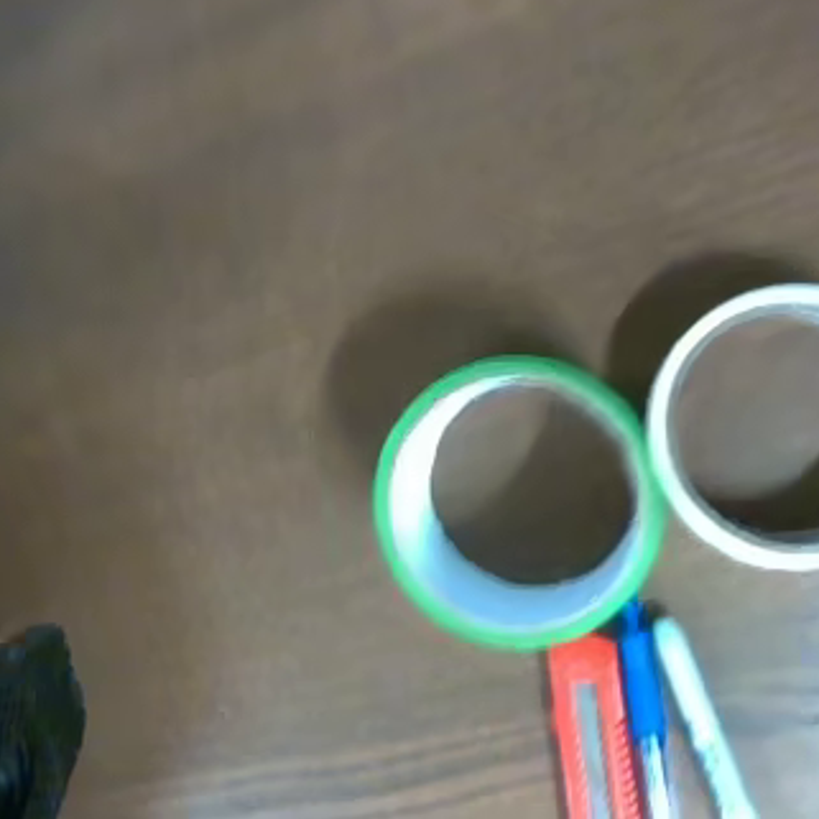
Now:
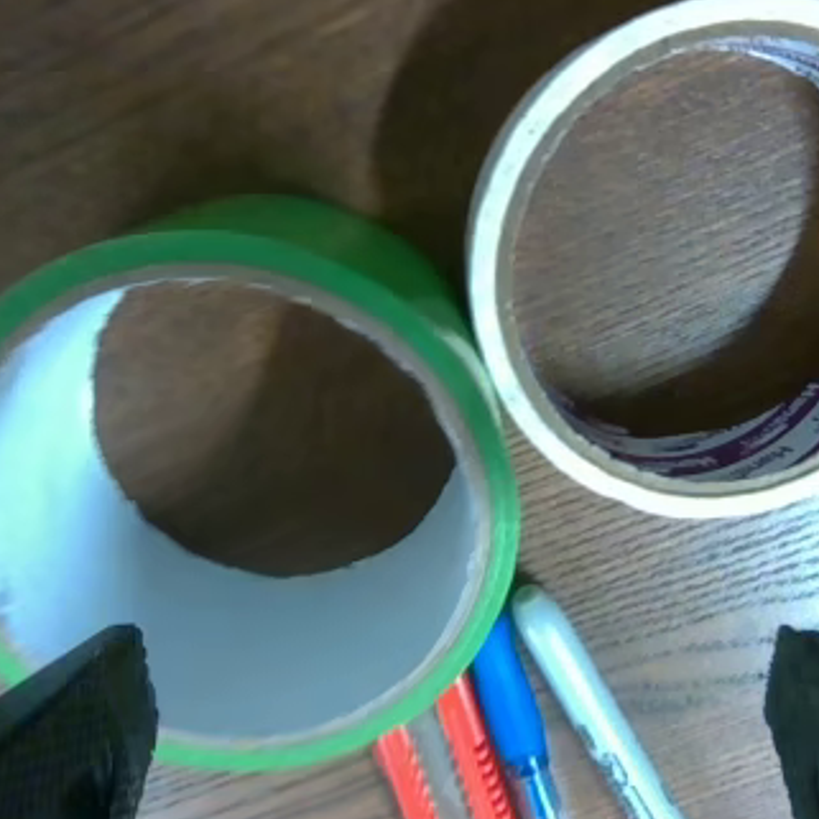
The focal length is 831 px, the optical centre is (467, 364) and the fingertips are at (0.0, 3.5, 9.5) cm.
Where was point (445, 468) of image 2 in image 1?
[622, 527]
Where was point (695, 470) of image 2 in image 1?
[774, 539]
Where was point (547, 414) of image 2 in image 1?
[690, 493]
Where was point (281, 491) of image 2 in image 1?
[523, 528]
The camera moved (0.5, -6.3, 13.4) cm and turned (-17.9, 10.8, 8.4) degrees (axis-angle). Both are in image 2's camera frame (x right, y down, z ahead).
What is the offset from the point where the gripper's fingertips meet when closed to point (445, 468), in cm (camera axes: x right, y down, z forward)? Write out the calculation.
In image 1: (622, 527)
Lens distortion: small
With the camera's turn undone = (622, 527) rotated by (17.9, -10.8, -8.4) degrees = (465, 252)
Parallax in y = 252 - 468 = -216 px
Pixels from centre = 252 - 364 = -112 px
Depth = (focal length * move down - pixels from centre * move ahead) / parallax = (831 * (-6.3) - (-112) * 13.4) / (-216) = (-5235.3 - (-1500.8)) / (-216) = -3734.5 / (-216) = 17.3 cm
Right of the camera = (x - centre x) * depth / focal length = (445 - 467) * 17.3 / 831 = -0.5 cm
Down from the camera = (y - centre y) * depth / focal length = (468 - 364) * 17.3 / 831 = 2.2 cm
Offset = (right, down, depth) - fingertips = (-0.5, 2.2, 17.3) - (0.0, 3.5, 9.5) = (-0.5, -1.3, 7.8) cm
Between the fingers? no
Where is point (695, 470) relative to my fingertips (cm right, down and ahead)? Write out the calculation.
In image 1: (774, 539)
Lens distortion: small
With the camera's turn undone = (774, 539) rotated by (17.9, -10.8, -8.4) degrees = (605, 242)
Parallax in y = 242 - 470 = -228 px
Pixels from centre = 242 - 364 = -122 px
Depth = (focal length * move down - pixels from centre * move ahead) / parallax = (831 * (-6.3) - (-122) * 13.4) / (-228) = (-5235.3 - (-1634.8)) / (-228) = -3600.5 / (-228) = 15.8 cm
Right of the camera = (x - centre x) * depth / focal length = (695 - 467) * 15.8 / 831 = 4.3 cm
Down from the camera = (y - centre y) * depth / focal length = (470 - 364) * 15.8 / 831 = 2.0 cm
Offset = (right, down, depth) - fingertips = (4.3, 2.0, 15.8) - (0.0, 3.5, 9.5) = (4.3, -1.5, 6.3) cm
Between the fingers? no
